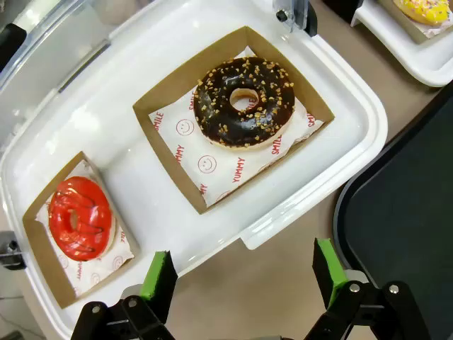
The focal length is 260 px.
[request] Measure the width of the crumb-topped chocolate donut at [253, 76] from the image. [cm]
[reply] 8.9cm
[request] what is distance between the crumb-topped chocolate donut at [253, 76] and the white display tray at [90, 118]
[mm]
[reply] 209mm
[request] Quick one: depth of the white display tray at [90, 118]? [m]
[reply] 0.287m
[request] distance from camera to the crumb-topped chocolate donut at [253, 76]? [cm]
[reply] 21.7cm
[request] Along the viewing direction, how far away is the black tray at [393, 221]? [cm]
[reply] 20.8cm
